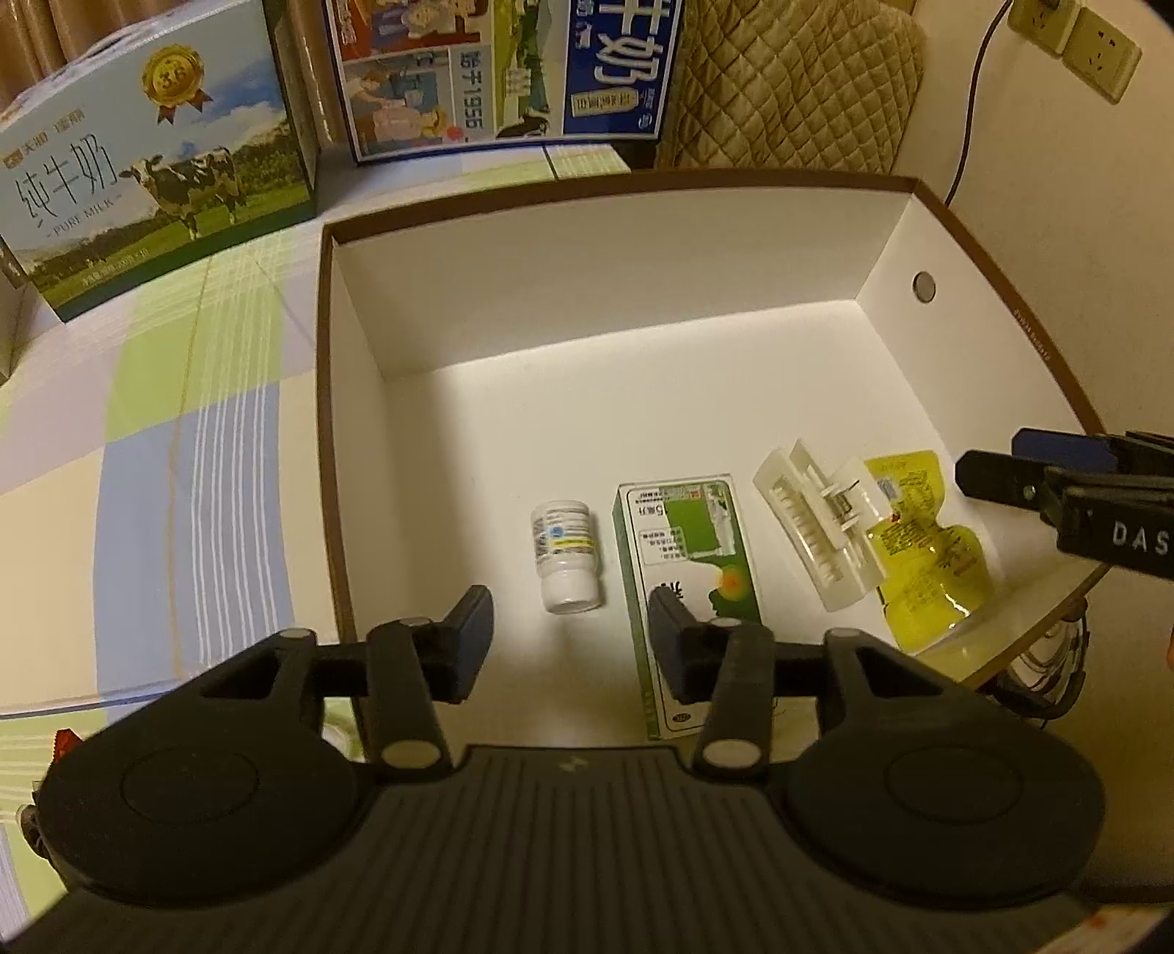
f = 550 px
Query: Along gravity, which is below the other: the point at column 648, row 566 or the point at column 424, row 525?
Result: The point at column 424, row 525
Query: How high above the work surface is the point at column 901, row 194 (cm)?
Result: 11.1 cm
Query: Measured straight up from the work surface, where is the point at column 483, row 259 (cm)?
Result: 8.0 cm
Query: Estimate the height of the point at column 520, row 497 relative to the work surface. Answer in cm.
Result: 0.0 cm
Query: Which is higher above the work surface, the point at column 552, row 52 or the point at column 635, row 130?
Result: The point at column 552, row 52
